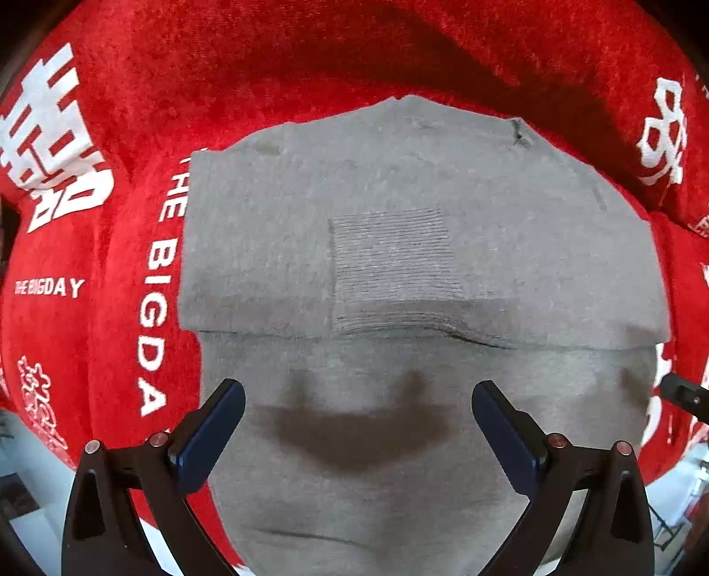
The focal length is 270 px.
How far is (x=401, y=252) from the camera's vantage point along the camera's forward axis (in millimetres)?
194

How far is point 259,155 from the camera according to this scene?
21.2 cm

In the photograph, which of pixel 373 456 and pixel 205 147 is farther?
pixel 205 147

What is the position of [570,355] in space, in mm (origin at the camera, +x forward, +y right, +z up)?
(174, 179, -46)

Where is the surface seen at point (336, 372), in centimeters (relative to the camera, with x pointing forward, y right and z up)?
(17.4, -1.3, -4.7)

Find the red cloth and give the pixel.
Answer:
(111,275)

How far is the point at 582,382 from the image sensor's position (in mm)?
168

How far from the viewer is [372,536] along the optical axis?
5.77 inches

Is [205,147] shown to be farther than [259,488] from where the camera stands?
Yes

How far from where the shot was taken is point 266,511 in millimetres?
151

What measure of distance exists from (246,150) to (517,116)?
28.2 centimetres

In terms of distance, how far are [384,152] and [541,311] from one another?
7.33 inches

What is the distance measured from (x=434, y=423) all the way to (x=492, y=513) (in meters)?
0.10

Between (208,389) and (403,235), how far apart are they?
182 mm

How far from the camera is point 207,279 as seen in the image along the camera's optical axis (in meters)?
0.18

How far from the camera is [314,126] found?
218 millimetres

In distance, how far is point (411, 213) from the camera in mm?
201

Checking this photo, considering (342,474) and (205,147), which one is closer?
(342,474)
